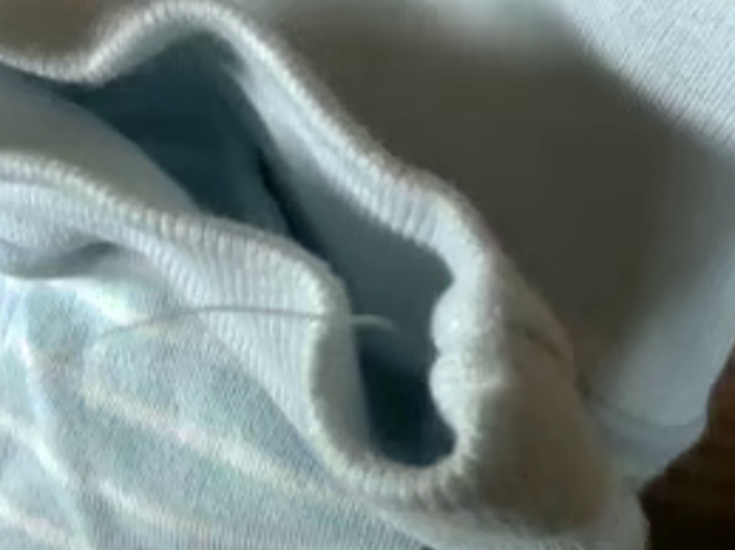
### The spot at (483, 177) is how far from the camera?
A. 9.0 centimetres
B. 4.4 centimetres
A. 9.0 centimetres

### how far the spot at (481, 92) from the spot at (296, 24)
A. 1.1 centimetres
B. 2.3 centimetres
B. 2.3 centimetres

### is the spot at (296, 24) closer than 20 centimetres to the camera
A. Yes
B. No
A. Yes

